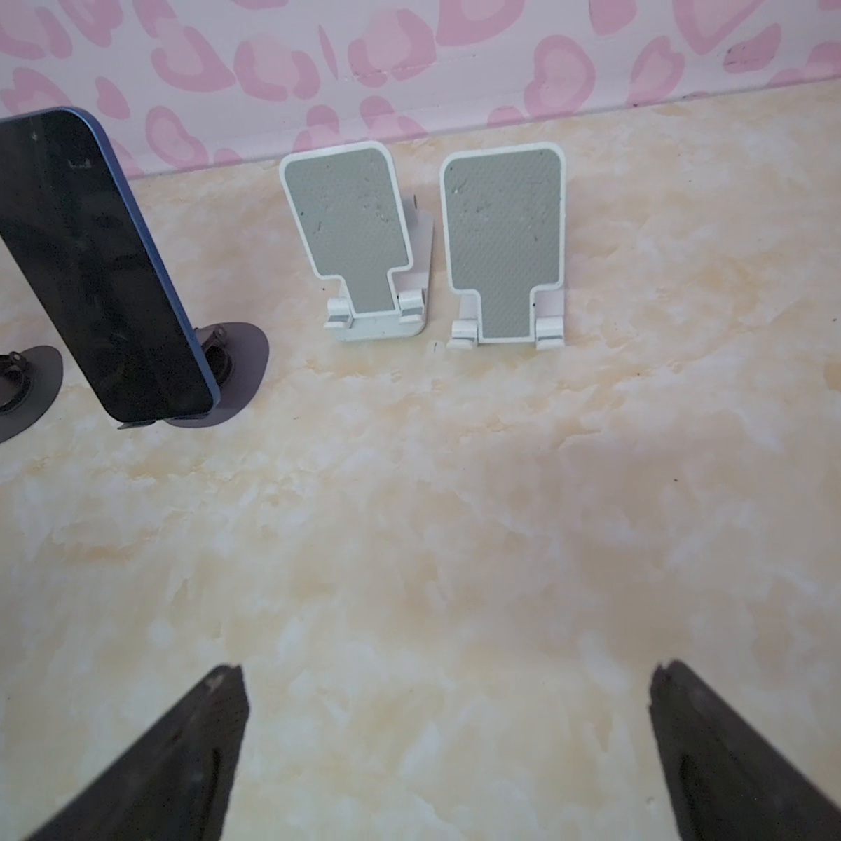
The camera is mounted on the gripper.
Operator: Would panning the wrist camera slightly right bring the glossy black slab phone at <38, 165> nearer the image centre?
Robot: no
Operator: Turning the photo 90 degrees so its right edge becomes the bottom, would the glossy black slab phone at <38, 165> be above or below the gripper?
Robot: above
